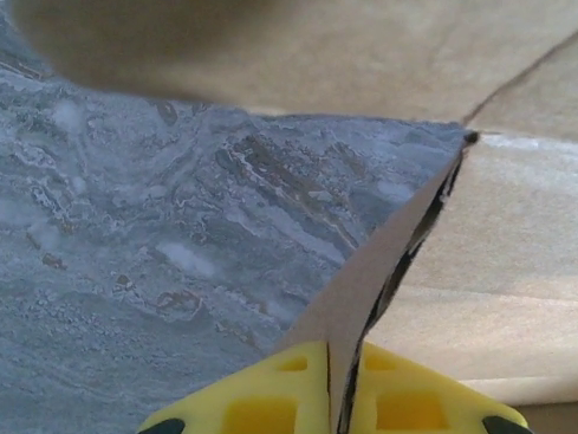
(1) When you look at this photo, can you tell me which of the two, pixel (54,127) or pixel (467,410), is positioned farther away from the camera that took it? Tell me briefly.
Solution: In this photo, of pixel (54,127) and pixel (467,410), the more distant one is pixel (54,127).
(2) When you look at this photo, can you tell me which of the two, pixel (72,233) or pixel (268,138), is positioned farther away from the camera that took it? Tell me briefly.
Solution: In this photo, of pixel (72,233) and pixel (268,138), the more distant one is pixel (268,138).
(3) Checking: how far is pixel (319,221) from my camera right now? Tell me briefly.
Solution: From where the picture was taken, pixel (319,221) is about 11.6 inches away.
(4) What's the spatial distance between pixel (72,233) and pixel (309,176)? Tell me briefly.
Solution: Taking depth into account, pixel (72,233) and pixel (309,176) are 5.7 inches apart.
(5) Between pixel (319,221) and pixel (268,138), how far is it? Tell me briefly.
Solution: Taking depth into account, pixel (268,138) and pixel (319,221) are 2.6 inches apart.
